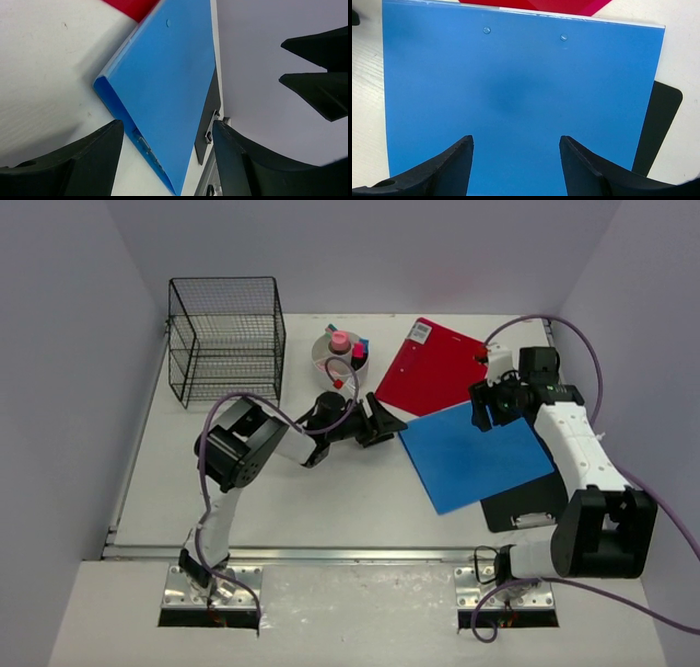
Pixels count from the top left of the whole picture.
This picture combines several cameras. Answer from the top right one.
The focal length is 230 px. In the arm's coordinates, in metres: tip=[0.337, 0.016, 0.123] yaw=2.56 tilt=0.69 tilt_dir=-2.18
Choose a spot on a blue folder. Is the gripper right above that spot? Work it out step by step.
Blue folder: at (522, 94)
Going straight down, the gripper lands at: (513, 110)
Gap right in the image ≈ 0.010 m
Gap up in the image ≈ 0.020 m
Image right, in the arm's axes = (cos(yaw), sin(yaw)) = (cos(2.56), sin(2.56)) = (-0.836, 0.549)
Image up, in the arm's axes = (-sin(yaw), cos(yaw)) = (-0.549, -0.836)
Move = gap right · image right + gap up · image up = 0.010 · (-0.836, 0.549) + 0.020 · (-0.549, -0.836) = (-0.019, -0.011) m
Goal = tip + move = (0.337, 0.016) + (-0.019, -0.011) = (0.318, 0.005) m
Distance to move = √((-0.019)² + (-0.011)²) = 0.022 m
Lined up (within 0.02 m)? 0.022 ≥ 0.02, so no
